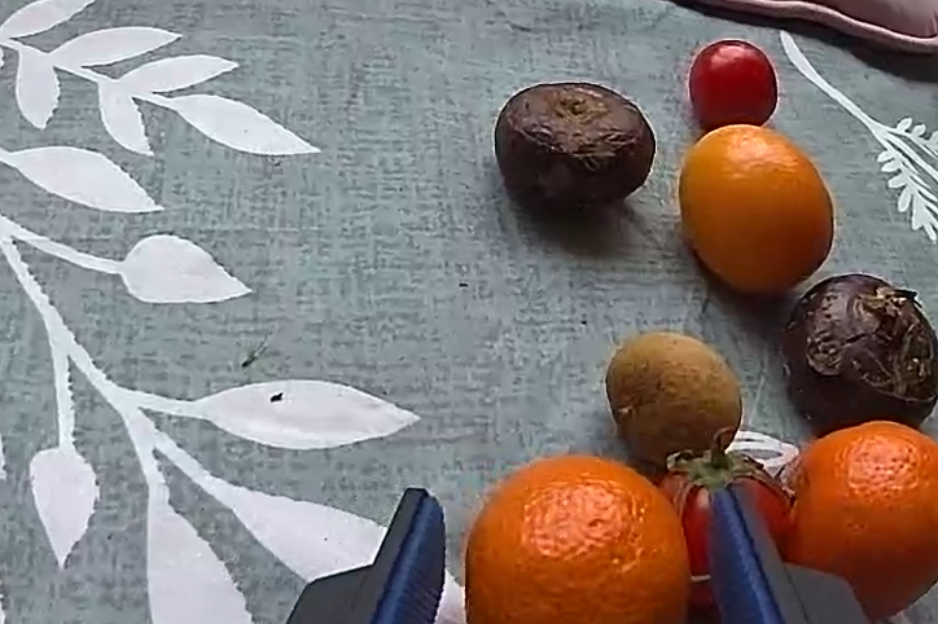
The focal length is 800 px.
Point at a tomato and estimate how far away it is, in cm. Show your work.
Location: (731, 83)
Opposite edges: (687, 87), (777, 80)
Span in pixels = sqrt((777 - 687)^2 + (87 - 80)^2) = 90 px
Physical span: about 2.8 cm
Depth = focal length * physical span / span in pixels = 800 * 2.8 / 90 = 24.9 cm
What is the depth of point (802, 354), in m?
0.176
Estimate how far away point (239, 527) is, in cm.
12.7
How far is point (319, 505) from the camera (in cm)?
13.4
